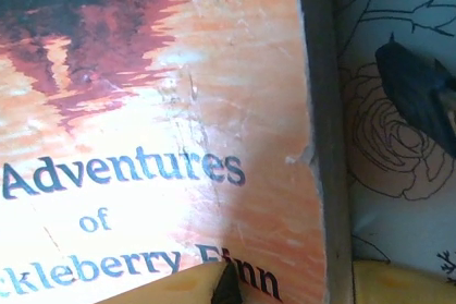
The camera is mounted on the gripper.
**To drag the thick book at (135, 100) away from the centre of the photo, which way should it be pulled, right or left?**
left

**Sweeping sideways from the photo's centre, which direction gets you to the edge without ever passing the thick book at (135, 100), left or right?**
right

